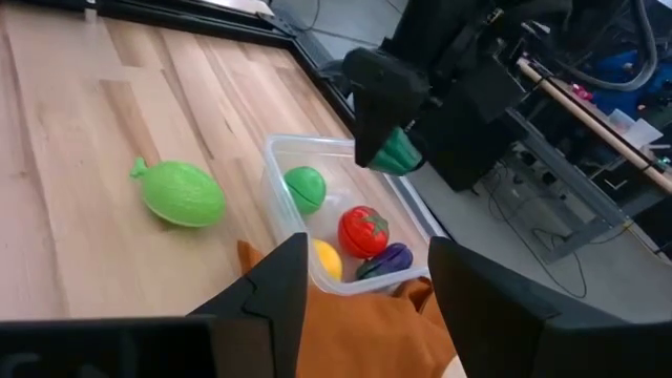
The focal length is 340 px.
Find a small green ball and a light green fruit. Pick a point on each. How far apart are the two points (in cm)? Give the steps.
Small green ball: at (305, 180), depth: about 34.3 cm
Light green fruit: at (183, 195), depth: about 27.9 cm
Difference in the image plane: about 9.6 cm
Depth difference = 34.3 - 27.9 = 6.4 cm
Distance = sqrt(difference in the image plane^2 + depth difference^2) = sqrt(9.6^2 + 6.4^2) = 11.5 cm
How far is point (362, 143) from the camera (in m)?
0.30
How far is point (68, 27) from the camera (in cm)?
39.0
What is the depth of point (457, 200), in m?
2.48
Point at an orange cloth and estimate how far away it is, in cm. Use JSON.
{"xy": [374, 335], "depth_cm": 24.6}
